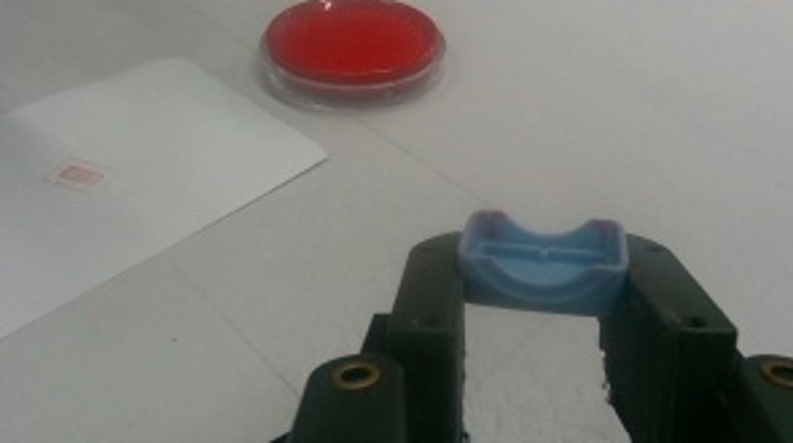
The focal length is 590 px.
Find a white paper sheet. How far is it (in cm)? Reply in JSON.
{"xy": [63, 189], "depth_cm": 19.7}
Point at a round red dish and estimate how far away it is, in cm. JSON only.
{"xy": [356, 46], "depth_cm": 25.2}
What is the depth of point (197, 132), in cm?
22.3
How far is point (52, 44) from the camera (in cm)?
25.8
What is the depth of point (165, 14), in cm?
28.6
